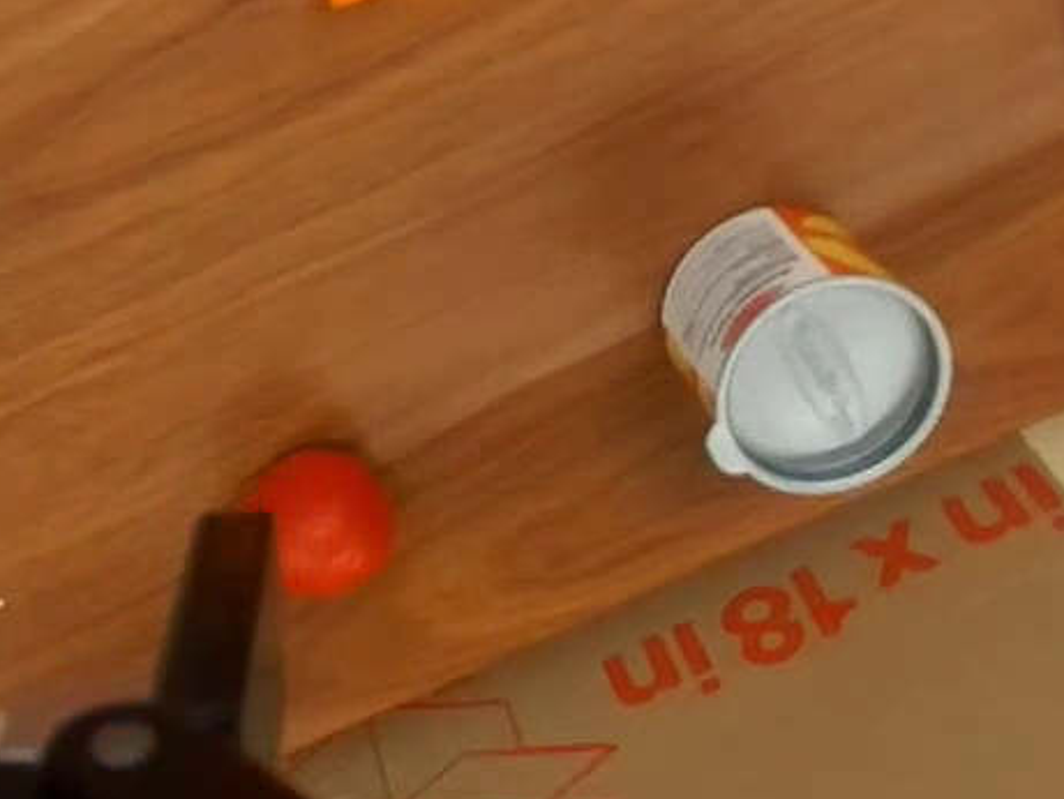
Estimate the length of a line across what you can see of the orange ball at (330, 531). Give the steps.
True span ≈ 4.3 cm
Endpoints: (296, 450), (354, 588)
Span in pixels = √((354 - 296)² + (588 - 450)²) = 150 px
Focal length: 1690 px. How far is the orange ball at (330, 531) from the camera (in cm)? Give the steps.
Depth = focal length · true span / span in pixels = 1690 · 4.3 / 150 = 48.4 cm
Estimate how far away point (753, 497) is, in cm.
54.0
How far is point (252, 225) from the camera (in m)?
0.473
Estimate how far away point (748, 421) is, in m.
0.464
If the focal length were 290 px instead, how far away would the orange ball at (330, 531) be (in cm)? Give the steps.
Depth = focal length · true span / span in pixels = 290 · 4.3 / 150 = 8.3 cm
